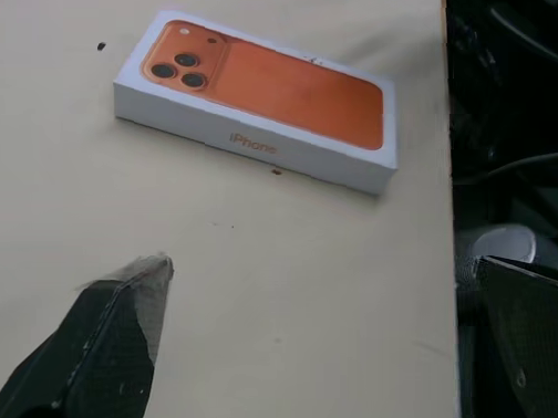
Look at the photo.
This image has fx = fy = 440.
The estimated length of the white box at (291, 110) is 18.0cm.
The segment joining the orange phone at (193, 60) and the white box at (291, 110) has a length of 7.2cm.
